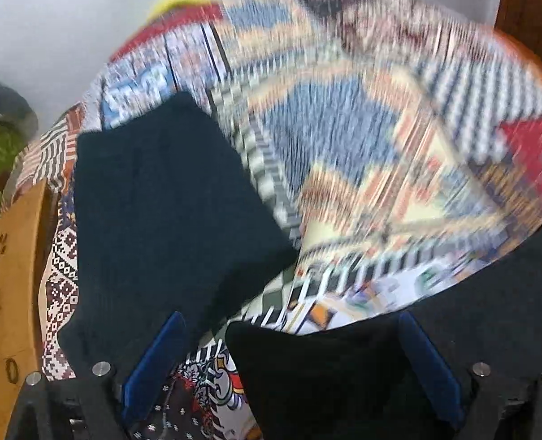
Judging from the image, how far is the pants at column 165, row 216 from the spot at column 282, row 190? 108 millimeters
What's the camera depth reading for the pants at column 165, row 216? 232 millimeters
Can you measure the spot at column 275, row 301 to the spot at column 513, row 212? 211 millimeters
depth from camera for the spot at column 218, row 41 372 millimeters
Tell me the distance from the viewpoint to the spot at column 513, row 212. 166 millimeters
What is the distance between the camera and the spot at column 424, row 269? 133 millimeters
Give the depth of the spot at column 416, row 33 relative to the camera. 302 millimeters
